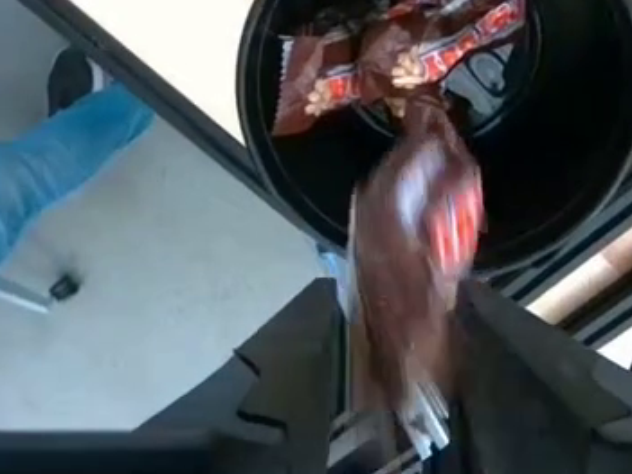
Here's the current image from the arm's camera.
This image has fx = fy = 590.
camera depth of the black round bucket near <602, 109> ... 235 mm.
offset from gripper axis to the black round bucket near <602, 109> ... 89 mm right, 12 mm up.
